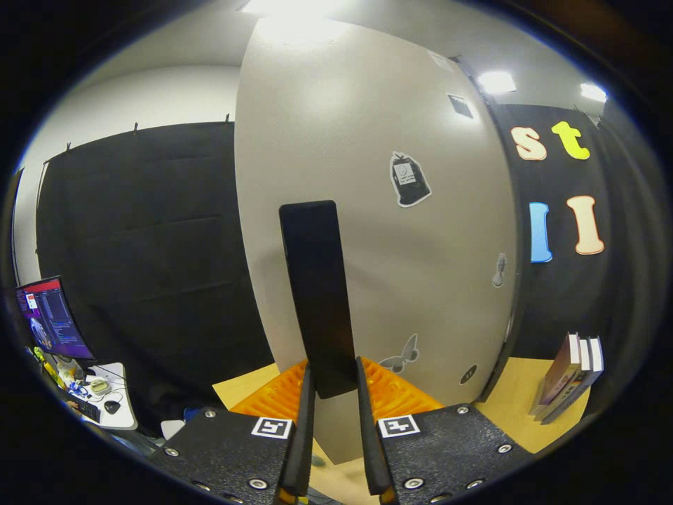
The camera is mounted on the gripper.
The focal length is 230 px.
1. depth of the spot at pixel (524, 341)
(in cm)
73 centimeters
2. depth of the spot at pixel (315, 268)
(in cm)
12 centimeters
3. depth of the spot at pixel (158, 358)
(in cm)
56 centimeters
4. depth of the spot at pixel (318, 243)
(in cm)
12 centimeters
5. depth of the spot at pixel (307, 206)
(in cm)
12 centimeters
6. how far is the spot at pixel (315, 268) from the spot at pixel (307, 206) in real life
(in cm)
4 centimeters
